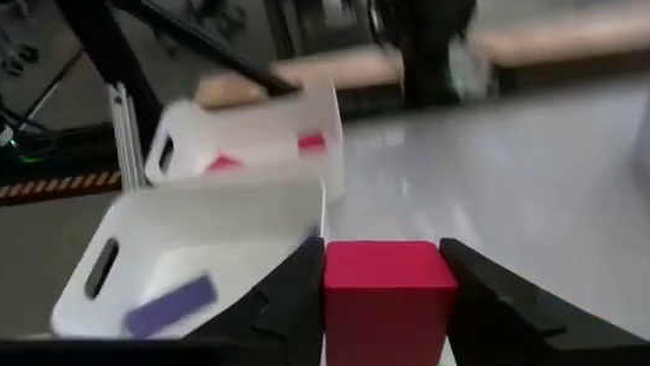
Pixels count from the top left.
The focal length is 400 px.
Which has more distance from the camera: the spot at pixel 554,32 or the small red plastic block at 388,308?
the spot at pixel 554,32

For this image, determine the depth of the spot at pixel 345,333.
about 8.9 centimetres

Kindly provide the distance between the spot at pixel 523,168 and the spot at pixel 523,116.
about 9.2 centimetres

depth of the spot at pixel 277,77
about 48.6 centimetres

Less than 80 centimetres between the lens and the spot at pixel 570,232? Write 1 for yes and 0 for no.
1

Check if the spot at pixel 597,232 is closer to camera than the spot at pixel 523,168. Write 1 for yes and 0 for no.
1

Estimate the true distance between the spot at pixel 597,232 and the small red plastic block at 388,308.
about 34.2 centimetres

